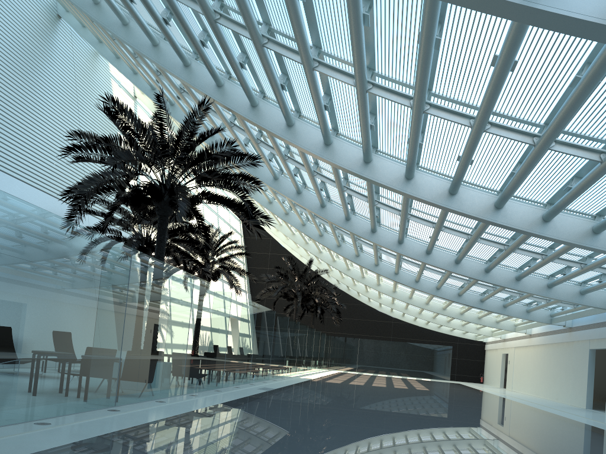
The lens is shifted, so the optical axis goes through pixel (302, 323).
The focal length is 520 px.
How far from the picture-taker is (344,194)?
47.6ft

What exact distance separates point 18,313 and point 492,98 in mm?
6509

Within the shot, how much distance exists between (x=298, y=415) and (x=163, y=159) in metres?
7.04

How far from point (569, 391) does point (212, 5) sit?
64.4ft

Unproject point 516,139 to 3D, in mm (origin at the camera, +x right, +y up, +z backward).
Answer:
(3180, 2734, -7670)

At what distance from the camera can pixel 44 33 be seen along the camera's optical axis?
1840 cm

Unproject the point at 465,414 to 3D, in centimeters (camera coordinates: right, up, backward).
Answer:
(415, -235, -1318)

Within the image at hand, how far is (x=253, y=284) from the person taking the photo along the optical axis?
4324 cm

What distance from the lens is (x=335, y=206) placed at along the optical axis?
678 inches

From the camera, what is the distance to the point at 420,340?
1604 inches

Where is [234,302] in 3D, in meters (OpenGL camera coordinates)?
(-1.93, 0.56, -14.48)

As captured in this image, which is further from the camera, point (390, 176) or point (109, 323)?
point (390, 176)

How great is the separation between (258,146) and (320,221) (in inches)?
237

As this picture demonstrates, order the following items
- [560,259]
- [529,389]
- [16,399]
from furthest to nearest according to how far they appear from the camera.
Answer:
[529,389], [560,259], [16,399]

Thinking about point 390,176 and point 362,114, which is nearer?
point 362,114

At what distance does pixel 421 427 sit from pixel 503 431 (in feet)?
6.01

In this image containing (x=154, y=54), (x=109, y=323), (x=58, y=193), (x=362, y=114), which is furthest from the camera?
(x=58, y=193)

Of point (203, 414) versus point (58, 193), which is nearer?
point (203, 414)

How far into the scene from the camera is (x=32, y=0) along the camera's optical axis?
1797 centimetres

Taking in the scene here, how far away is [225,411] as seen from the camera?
948 cm

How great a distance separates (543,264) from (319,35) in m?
8.71

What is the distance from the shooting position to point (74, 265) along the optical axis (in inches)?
279

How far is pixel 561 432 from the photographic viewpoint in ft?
36.3
